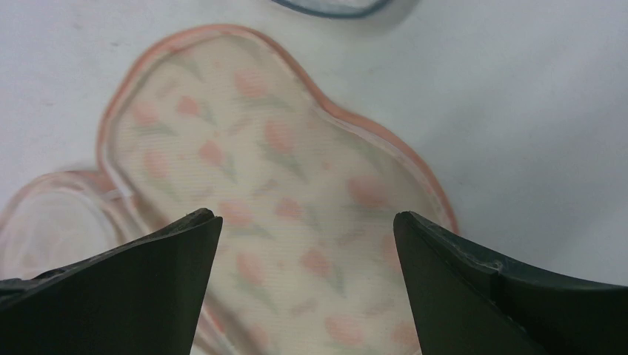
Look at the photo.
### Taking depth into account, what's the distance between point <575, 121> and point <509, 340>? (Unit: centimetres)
That's roughly 18.8 centimetres.

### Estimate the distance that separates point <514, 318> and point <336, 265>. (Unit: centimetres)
Roughly 17.3 centimetres in a straight line.

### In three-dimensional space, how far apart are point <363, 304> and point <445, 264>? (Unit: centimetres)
It's about 14.6 centimetres.

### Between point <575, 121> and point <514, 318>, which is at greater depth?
The more distant is point <575, 121>.

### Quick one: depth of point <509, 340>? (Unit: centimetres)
6.5 centimetres, roughly.

